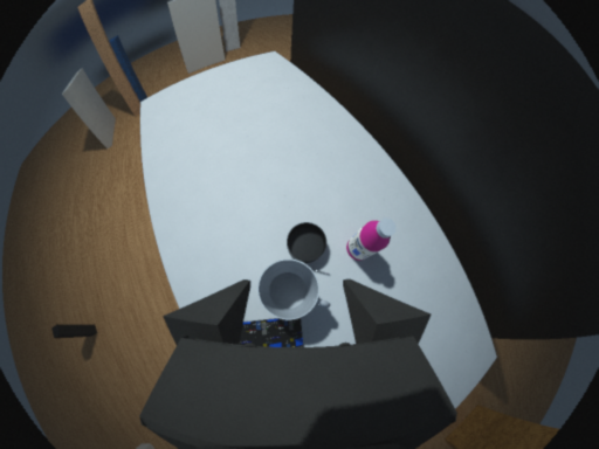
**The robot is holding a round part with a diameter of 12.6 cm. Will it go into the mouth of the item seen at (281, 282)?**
no

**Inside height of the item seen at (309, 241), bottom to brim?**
approx. 2.8 cm

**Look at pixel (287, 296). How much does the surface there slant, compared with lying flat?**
approx. 0°

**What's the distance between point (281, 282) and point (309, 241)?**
approx. 10.4 cm

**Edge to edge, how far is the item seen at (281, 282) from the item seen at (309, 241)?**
approx. 2.1 cm

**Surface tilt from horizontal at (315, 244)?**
approx. 0°

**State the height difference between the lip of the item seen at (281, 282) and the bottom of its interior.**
approx. 11.0 cm

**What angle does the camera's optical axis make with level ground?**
approx. 70°

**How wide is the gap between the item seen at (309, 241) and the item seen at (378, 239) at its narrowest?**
approx. 5.0 cm

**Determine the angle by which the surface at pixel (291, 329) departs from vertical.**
approx. 56°

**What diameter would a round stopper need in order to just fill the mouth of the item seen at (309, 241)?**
approx. 7.7 cm

